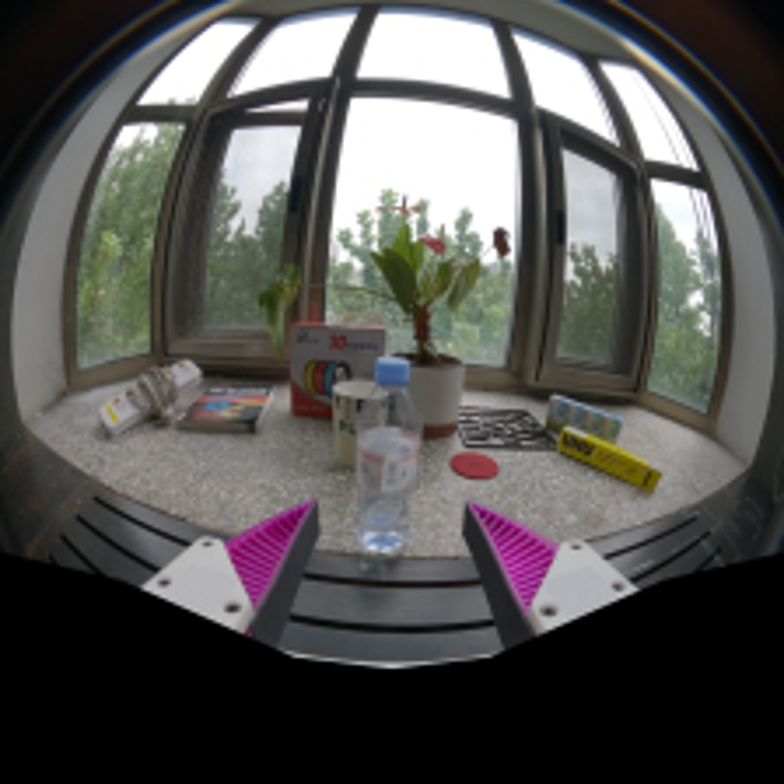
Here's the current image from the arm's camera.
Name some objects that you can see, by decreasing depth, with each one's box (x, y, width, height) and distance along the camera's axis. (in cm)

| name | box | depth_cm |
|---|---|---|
| black lattice mat | [458, 406, 98, 46] | 70.9 |
| blue patterned box | [546, 396, 77, 48] | 66.8 |
| red and white box | [290, 322, 95, 98] | 65.3 |
| potted plant | [259, 200, 249, 238] | 63.5 |
| book | [175, 385, 98, 49] | 61.5 |
| yellow glue box | [556, 427, 106, 67] | 55.5 |
| red coaster | [452, 452, 48, 28] | 53.0 |
| white cup | [332, 378, 53, 91] | 45.8 |
| clear plastic water bottle | [357, 357, 67, 199] | 27.2 |

